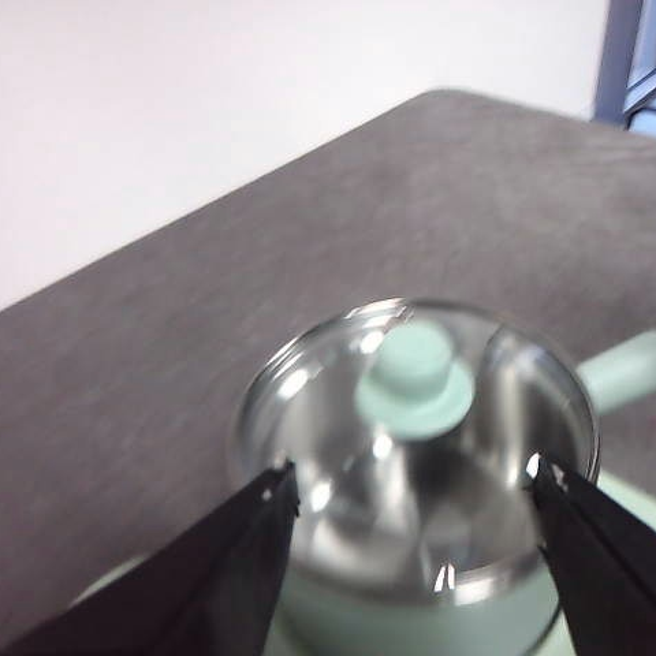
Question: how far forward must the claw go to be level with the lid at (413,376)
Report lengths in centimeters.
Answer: 12.1

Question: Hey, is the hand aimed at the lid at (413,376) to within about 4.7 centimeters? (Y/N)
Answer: Y.

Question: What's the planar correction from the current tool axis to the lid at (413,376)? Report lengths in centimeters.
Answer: 0.2 left, 3.4 down

